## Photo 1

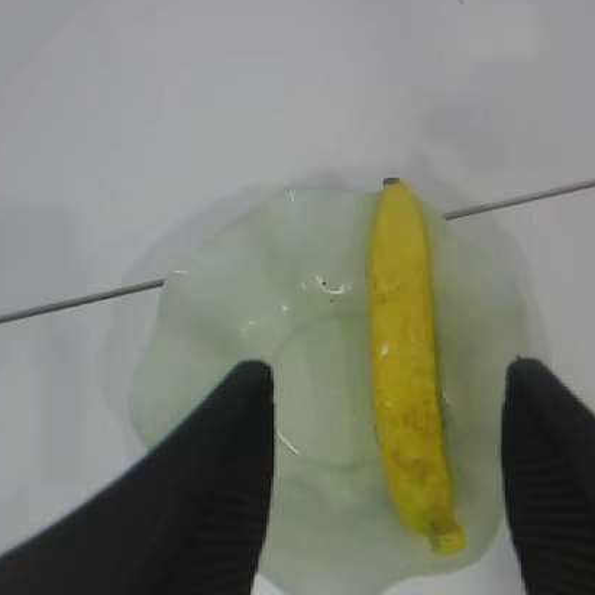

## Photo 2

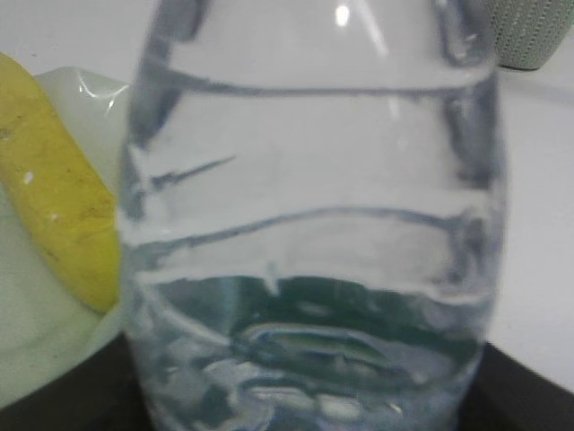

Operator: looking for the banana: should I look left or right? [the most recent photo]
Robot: left
